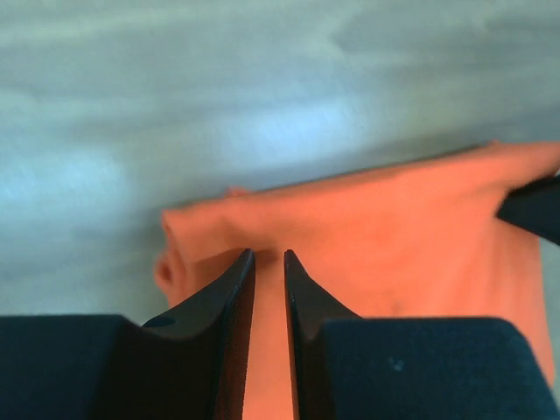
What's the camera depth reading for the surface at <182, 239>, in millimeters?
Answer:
About 150mm from the camera.
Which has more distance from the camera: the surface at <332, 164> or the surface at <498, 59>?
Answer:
The surface at <498, 59> is further away.
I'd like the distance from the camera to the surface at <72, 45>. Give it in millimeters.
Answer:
I'd say 141mm.
